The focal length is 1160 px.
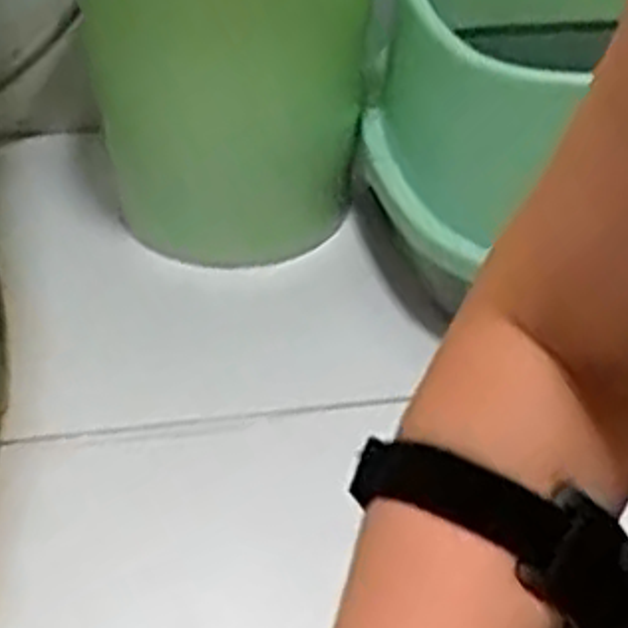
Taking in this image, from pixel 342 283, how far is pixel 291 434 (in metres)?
0.138

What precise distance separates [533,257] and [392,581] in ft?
0.368

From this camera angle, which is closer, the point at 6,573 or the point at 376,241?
the point at 6,573

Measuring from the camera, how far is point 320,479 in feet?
2.366

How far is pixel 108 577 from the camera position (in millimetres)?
657

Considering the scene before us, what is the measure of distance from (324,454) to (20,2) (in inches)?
15.64

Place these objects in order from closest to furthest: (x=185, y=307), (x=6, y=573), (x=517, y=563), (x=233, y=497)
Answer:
(x=517, y=563)
(x=6, y=573)
(x=233, y=497)
(x=185, y=307)

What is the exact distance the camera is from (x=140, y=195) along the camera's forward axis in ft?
2.767

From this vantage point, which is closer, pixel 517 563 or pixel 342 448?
pixel 517 563

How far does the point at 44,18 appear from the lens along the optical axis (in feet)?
2.910

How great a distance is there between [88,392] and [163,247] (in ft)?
0.636

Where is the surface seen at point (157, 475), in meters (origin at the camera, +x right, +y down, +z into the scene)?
(-0.096, 0.100, 0.711)

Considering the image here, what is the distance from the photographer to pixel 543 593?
359 millimetres

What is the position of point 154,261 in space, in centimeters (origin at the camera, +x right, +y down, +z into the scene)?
(-11.9, -3.9, 87.0)

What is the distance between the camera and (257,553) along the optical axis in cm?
68.4

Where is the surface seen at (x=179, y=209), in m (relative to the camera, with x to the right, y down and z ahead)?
(-0.101, -0.078, 0.882)

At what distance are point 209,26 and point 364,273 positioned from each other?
20.3 cm

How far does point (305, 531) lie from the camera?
0.695m

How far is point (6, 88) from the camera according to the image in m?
0.917

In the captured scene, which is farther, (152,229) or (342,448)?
(152,229)

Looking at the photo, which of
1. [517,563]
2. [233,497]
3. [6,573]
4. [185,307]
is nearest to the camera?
[517,563]

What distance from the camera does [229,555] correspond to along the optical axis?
68.2cm

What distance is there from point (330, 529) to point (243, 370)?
135 millimetres
